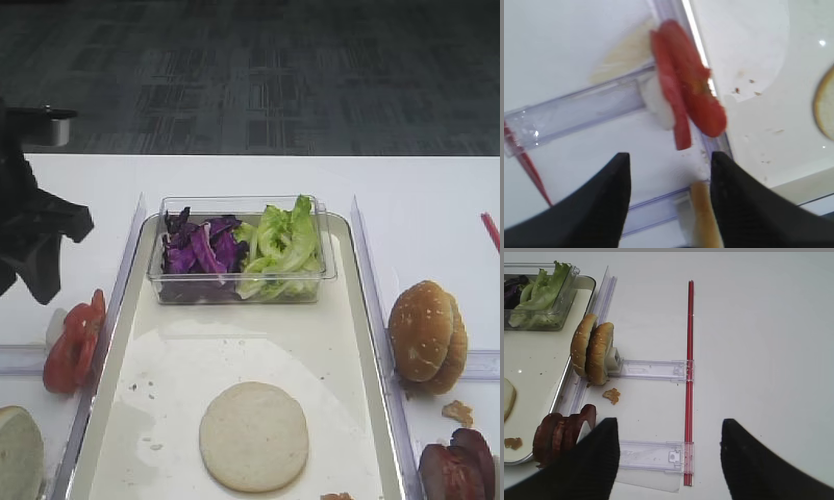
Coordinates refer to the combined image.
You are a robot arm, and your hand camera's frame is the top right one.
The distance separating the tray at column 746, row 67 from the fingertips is 0.141 m.
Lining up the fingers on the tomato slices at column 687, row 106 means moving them 0.013 m right and 0.007 m up.
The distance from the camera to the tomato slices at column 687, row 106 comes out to 0.184 m.
